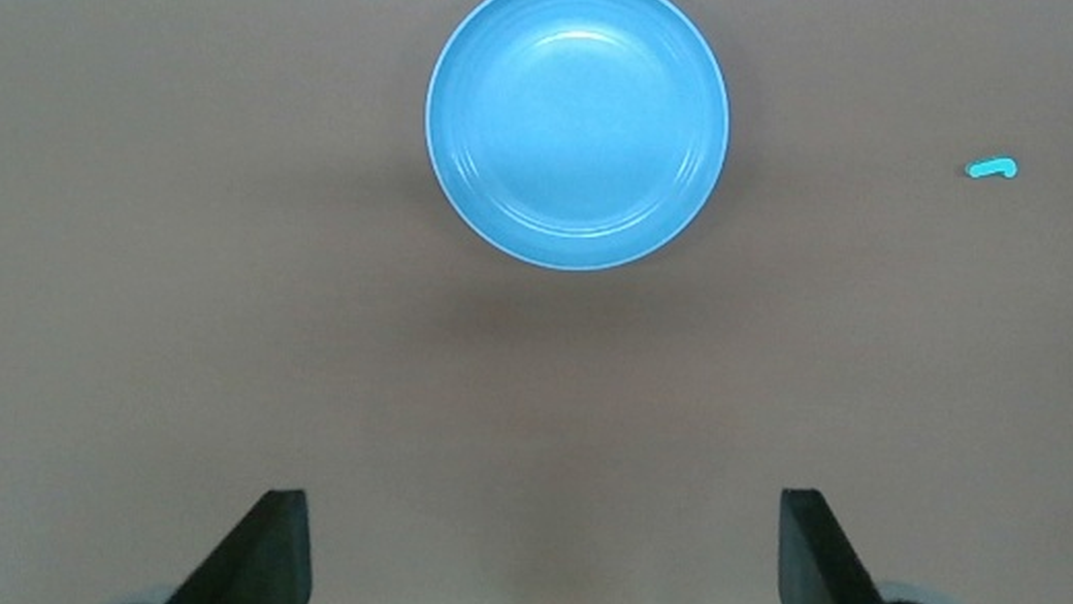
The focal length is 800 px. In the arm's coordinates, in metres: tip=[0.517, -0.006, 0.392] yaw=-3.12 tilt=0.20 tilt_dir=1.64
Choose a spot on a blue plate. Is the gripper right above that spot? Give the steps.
Blue plate: pixel (578, 102)
Going straight down, the gripper lands at: (573, 130)
Gap right in the picture ≈ 0.003 m
Gap up in the picture ≈ 0.020 m
Picture right, in the arm's axes = (cos(yaw), sin(yaw)) = (cos(-3.12), sin(-3.12)) = (-1.000, -0.022)
Picture up, in the arm's axes = (-sin(yaw), cos(yaw)) = (0.022, -1.000)
Move = gap right × picture right + gap up × picture up = 0.003 × (-1.000, -0.022) + 0.020 × (0.022, -1.000) = (-0.003, -0.020) m
Goal = tip + move = (0.517, -0.006) + (-0.003, -0.020) = (0.514, -0.026) m
Length of the move = √((-0.003)² + (-0.020)²) = 0.02022 m
Lined up (within 0.02 m)? 0.02022 ≥ 0.02, so no
